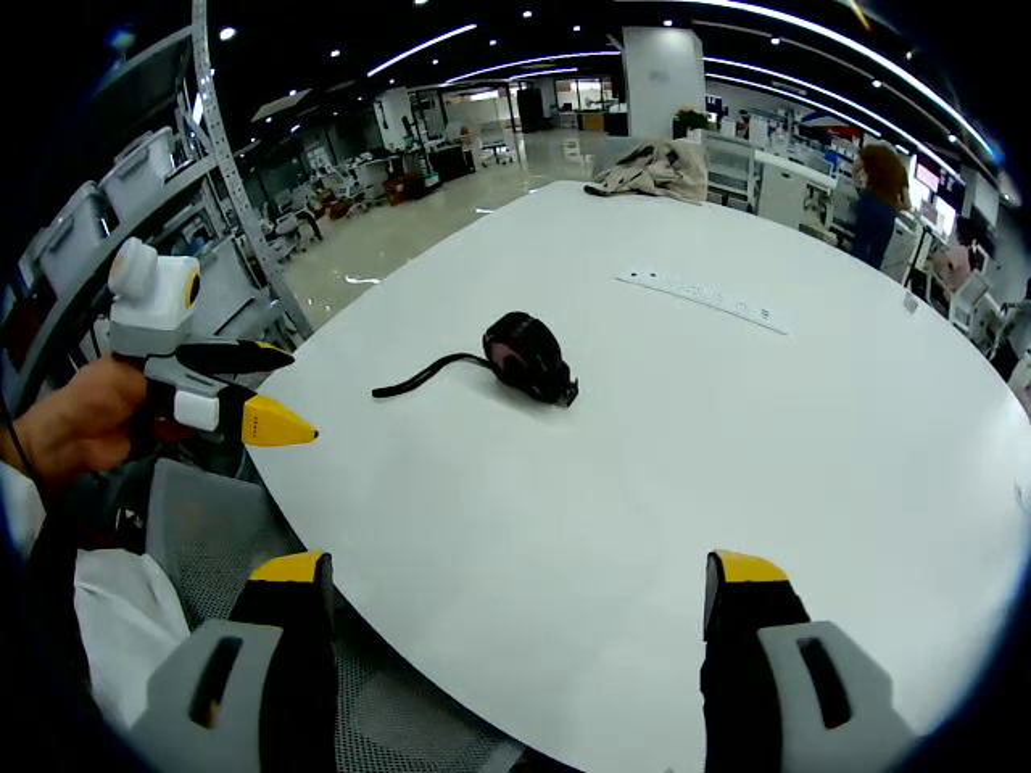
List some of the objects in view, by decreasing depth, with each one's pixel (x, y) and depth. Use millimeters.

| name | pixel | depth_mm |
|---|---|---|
| white office chair | [495, 147] | 4882 |
| white office chair | [361, 195] | 4175 |
| white office chair | [285, 235] | 3382 |
| white office chair | [732, 163] | 2007 |
| white ruler | [653, 279] | 517 |
| black tape measure | [521, 350] | 332 |

